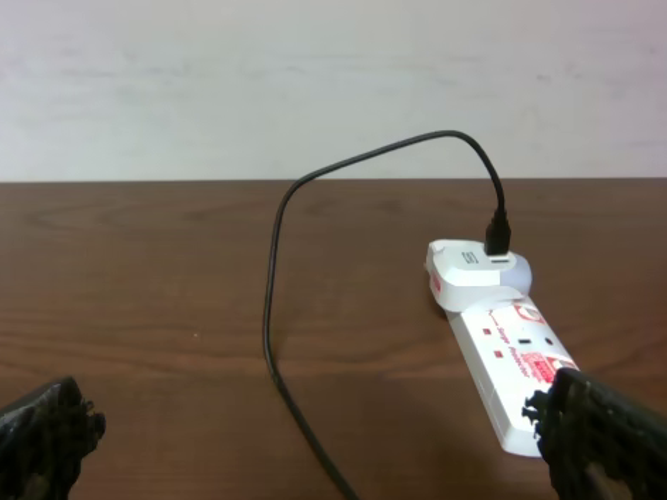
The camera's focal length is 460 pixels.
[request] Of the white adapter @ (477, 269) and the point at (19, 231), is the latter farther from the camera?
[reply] Yes
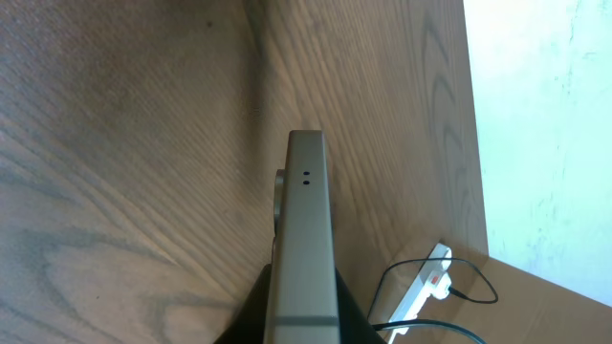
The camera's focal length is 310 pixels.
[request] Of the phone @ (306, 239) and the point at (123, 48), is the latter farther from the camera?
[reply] Yes
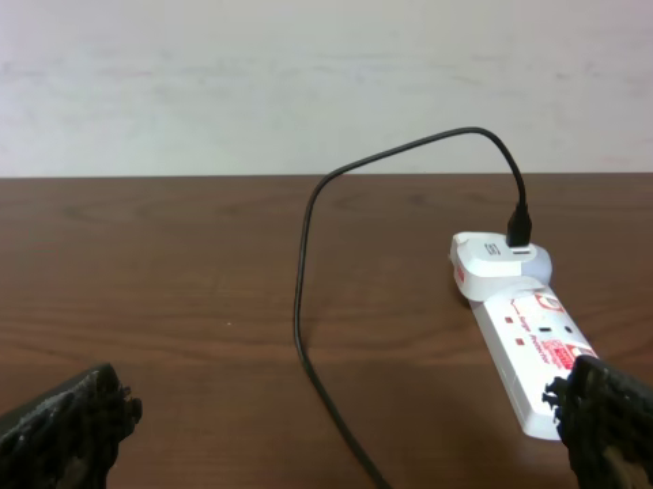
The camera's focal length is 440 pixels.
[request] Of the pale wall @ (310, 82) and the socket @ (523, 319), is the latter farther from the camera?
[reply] No
